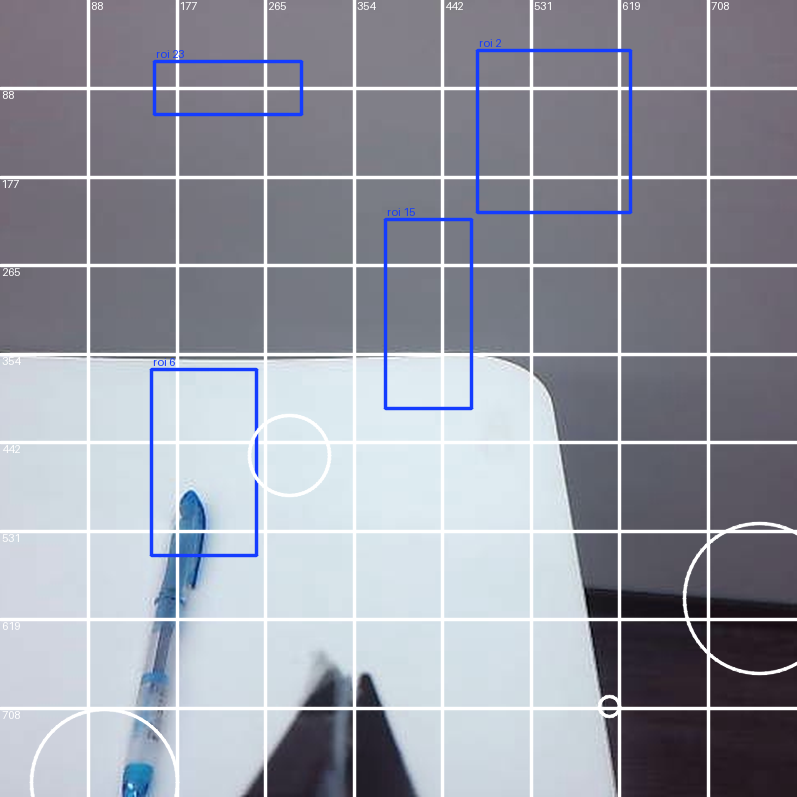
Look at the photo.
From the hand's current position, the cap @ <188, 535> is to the left.
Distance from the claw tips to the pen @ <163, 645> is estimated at 25.3 centimetres.
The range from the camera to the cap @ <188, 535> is 36.4 centimetres.
